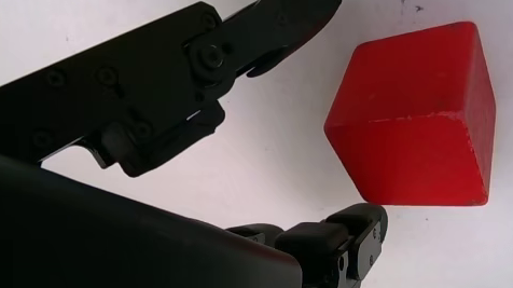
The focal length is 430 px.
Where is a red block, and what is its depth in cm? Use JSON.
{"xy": [420, 118], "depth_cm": 13.8}
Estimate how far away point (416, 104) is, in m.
0.14
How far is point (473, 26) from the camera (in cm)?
16.2
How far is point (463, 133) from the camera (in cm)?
13.5
